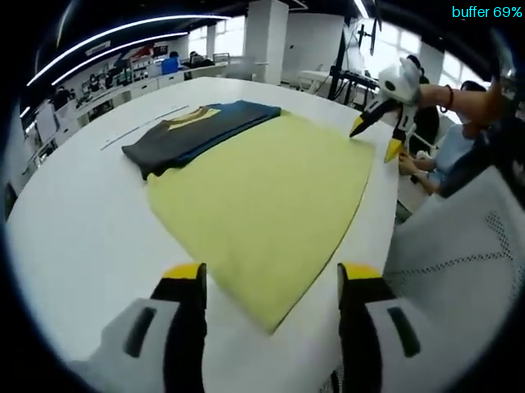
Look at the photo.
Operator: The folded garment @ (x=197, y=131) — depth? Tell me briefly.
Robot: Around 300 mm.
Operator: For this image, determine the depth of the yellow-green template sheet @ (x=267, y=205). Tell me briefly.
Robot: Its depth is about 193 mm.
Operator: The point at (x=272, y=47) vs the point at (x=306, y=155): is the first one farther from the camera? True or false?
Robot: True.
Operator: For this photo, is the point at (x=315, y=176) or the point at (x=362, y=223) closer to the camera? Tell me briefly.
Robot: Should be the point at (x=362, y=223).
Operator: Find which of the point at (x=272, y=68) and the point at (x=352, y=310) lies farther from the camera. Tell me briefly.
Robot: The point at (x=272, y=68) is deeper.
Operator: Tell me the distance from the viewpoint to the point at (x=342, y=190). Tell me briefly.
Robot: I'd estimate 220 mm.
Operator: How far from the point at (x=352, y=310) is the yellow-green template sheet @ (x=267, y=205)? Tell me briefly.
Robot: Somewhere around 141 mm.
